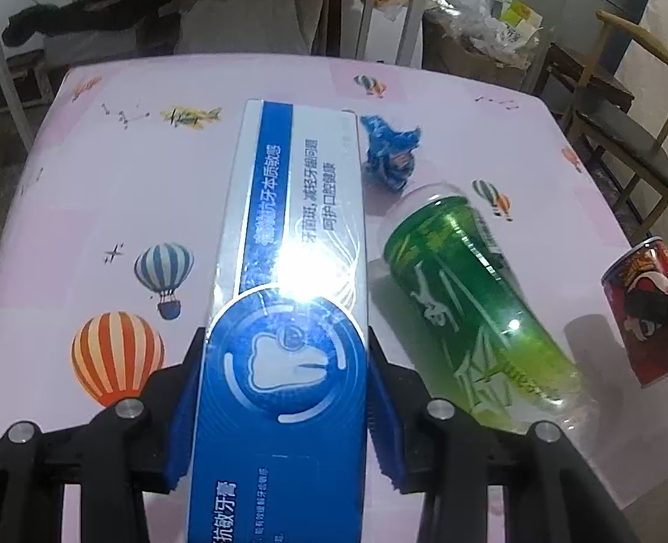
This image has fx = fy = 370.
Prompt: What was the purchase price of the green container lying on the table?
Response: The photo does not show what the green container cost, so its price cannot be determined.

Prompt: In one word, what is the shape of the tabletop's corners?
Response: Rounded

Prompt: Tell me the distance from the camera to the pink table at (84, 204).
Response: Approx. 246 mm.

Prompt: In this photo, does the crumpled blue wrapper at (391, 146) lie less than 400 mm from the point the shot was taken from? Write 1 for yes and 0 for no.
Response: 1

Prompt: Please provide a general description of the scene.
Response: A gripper with dark jaws holds a long blue and white box with Chinese text above a pale pink table decorated with hot-air balloons and airplanes. A green container, a crumpled blue item and a red can are also on the table. A chair and assorted clutter are visible in the background.

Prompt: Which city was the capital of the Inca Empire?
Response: Cusco was the capital of the Inca Empire.

